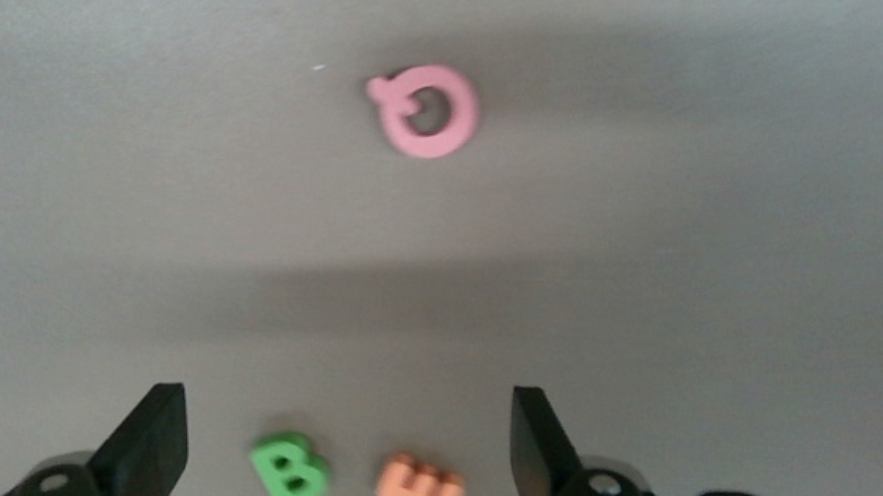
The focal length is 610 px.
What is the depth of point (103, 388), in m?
0.256
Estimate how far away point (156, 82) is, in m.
0.222
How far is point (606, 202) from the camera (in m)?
0.229
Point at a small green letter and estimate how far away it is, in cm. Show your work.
Location: (295, 474)
Edges: (264, 483), (316, 455)
Span in pixels = sqrt((316 - 264)**2 + (483 - 455)**2) = 59 px
Physical span ~ 2.5 cm
Depth = focal length * physical span / span in pixels = 610 * 2.5 / 59 = 25.8 cm
